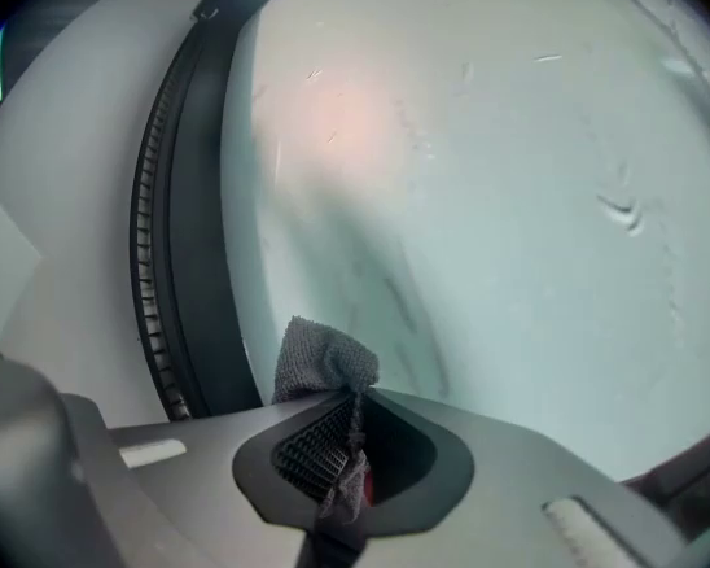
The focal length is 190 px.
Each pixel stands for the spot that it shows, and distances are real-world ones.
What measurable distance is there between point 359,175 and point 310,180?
3.6 centimetres

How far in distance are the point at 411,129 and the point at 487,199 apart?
0.161 ft

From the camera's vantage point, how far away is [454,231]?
2.93 inches

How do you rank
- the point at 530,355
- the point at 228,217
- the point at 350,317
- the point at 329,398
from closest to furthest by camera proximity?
the point at 530,355, the point at 329,398, the point at 350,317, the point at 228,217

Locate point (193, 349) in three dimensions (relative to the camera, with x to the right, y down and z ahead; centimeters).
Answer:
(-14.5, 5.6, 14.3)

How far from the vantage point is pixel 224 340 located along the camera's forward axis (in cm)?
16.9

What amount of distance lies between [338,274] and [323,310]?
0.083ft

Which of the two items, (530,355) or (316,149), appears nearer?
(530,355)

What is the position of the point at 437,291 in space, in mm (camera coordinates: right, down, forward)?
(36, 3, 81)

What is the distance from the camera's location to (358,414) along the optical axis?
9.1cm

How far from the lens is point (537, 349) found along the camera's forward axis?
0.059 m

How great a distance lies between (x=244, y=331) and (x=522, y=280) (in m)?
0.216

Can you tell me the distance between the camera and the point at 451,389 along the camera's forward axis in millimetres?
80

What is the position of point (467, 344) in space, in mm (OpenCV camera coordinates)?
(49, 26, 76)

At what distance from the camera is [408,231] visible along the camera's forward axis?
0.278ft

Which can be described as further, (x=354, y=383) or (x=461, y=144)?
(x=354, y=383)

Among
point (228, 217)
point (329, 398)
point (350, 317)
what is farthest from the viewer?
point (228, 217)

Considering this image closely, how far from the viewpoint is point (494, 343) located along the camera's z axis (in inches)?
2.72

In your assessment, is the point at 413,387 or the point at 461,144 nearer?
the point at 461,144

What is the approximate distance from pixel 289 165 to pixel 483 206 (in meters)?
0.123

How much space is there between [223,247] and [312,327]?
150 millimetres

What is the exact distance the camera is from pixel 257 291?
0.156 metres

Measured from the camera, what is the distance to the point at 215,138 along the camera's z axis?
0.183 m
